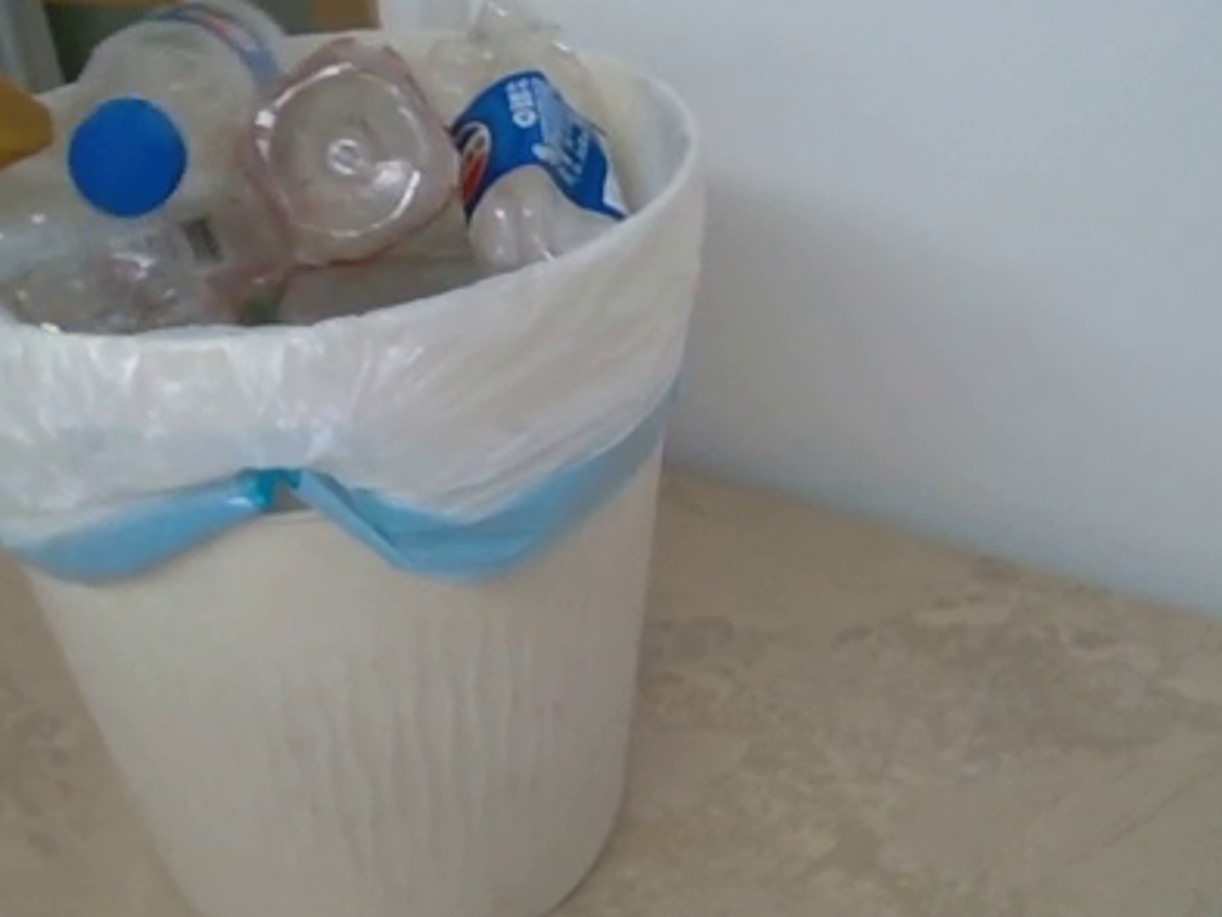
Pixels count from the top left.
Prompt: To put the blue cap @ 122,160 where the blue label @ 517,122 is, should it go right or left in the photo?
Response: right

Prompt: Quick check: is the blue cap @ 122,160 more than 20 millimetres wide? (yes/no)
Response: Yes.

